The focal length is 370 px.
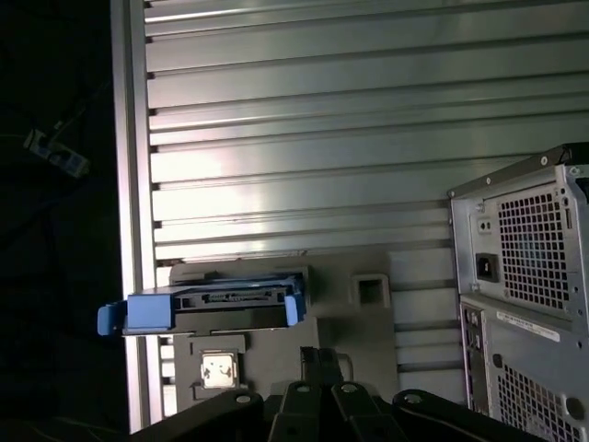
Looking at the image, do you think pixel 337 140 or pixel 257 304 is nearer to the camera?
pixel 257 304

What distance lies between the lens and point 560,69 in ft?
1.193

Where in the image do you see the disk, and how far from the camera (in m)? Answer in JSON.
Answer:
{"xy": [215, 308], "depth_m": 0.214}

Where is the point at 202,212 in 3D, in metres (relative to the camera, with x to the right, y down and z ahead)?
(-0.094, -0.014, 0.374)

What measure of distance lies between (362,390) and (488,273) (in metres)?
0.249

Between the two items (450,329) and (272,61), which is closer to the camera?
(450,329)

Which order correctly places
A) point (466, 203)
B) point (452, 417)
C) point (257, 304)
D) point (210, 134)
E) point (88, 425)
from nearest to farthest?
point (452, 417) → point (257, 304) → point (466, 203) → point (210, 134) → point (88, 425)

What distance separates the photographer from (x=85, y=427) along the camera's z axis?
3.937 ft

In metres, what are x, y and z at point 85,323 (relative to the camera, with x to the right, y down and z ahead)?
(-0.699, 0.326, 1.205)

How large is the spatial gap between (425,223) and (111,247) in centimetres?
113.3

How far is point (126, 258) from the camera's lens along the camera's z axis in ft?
1.227

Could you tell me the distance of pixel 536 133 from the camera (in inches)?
14.24

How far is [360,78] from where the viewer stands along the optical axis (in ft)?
1.223

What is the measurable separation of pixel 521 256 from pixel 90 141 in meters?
1.338

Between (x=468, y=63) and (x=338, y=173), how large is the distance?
0.175 metres

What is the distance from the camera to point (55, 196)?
4.020 ft

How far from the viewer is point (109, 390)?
119.6cm

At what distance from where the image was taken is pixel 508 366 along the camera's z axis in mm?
265
